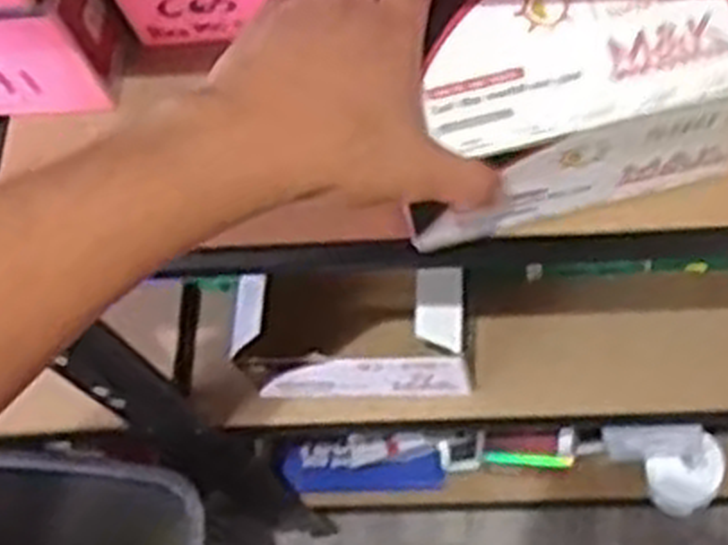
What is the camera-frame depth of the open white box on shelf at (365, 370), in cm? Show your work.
Opposite edges: (230, 336), (465, 329)
Real size parallel to the image plane ≈ 18.6 cm
Size in pixels = √((465 - 230)² + (336 - 329)²) = 235 px
Focal length ≈ 1140 px
Distance from the camera = focal length · real size / size in pixels = 1140 · 18.6 / 235 = 90.2 cm
